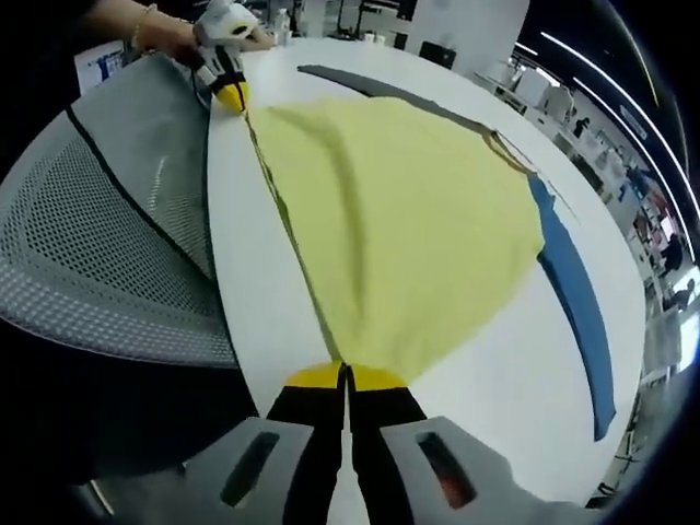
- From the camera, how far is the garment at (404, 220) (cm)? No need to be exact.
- I'd say 19 cm.
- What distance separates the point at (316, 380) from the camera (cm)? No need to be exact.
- The point at (316, 380) sits about 9 cm away.
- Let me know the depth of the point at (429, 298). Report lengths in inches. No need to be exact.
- Approximately 6 in.
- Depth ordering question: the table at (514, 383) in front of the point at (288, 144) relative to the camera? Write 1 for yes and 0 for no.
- 1
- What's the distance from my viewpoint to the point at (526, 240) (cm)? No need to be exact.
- I'd estimate 20 cm.
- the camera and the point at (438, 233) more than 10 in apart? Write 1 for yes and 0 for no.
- 0
